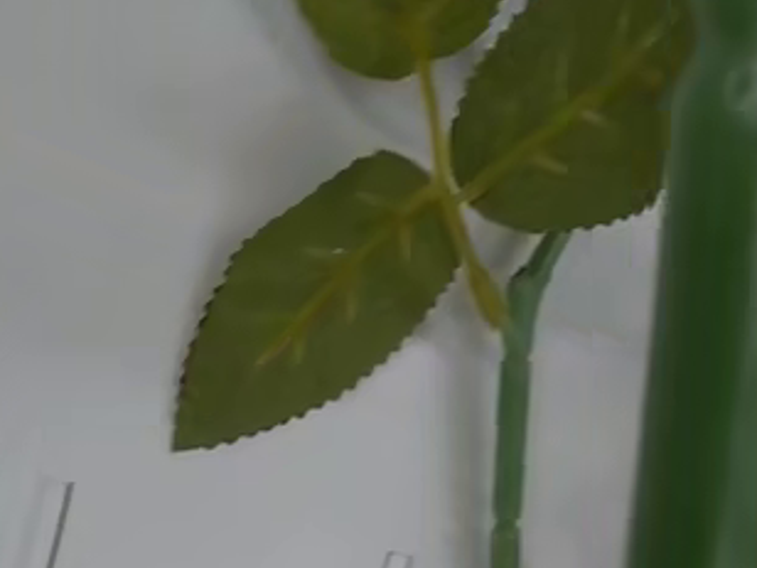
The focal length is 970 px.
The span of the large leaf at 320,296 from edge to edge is 2.9 cm.
